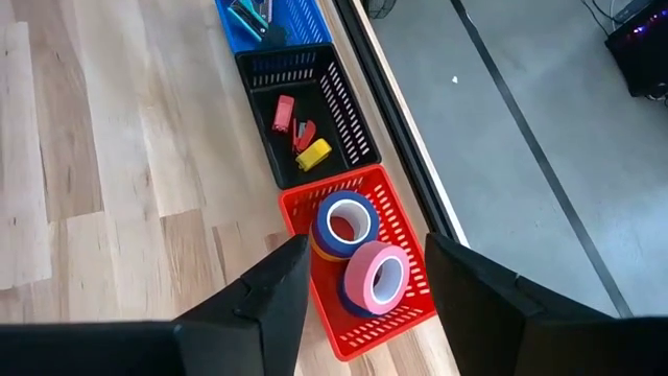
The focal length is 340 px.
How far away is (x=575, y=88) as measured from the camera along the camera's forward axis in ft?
6.591

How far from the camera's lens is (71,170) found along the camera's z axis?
1.047 ft

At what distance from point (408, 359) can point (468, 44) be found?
1.949 meters

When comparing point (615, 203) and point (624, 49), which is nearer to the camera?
point (615, 203)

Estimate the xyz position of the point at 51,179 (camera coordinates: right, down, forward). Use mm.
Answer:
(-269, -8, 312)

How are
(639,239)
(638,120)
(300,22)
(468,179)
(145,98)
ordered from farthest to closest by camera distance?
(638,120), (639,239), (468,179), (300,22), (145,98)

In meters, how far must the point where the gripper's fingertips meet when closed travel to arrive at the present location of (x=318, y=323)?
0.250

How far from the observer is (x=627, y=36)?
2.163 m

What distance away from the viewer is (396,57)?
167.7cm

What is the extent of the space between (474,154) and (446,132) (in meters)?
0.169

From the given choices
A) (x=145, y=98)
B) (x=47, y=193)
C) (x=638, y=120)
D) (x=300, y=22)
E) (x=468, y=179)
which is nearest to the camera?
(x=47, y=193)

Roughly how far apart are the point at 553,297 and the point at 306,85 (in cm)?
39.2

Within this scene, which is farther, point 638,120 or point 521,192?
point 638,120

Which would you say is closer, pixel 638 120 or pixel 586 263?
pixel 586 263

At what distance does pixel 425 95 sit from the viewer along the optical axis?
64.50 inches

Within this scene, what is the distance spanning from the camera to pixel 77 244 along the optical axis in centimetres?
29.9

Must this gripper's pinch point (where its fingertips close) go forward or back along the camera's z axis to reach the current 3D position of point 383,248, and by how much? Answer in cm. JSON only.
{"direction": "forward", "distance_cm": 18.4}

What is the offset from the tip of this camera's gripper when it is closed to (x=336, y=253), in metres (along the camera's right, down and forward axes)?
(-0.012, 0.042, 0.204)

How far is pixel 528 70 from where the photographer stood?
1.954 metres

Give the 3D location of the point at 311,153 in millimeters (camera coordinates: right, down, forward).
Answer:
(-29, -38, 368)

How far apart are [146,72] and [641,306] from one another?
6.858 ft

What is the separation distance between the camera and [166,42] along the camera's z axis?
39.7 cm

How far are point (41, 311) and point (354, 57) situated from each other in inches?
16.96

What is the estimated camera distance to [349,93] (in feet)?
1.228

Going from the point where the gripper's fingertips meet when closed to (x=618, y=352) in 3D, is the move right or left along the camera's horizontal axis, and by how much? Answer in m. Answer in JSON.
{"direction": "right", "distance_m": 0.024}

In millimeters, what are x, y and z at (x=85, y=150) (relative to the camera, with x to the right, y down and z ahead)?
(-250, -37, 329)

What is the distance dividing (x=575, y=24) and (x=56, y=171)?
2.936m
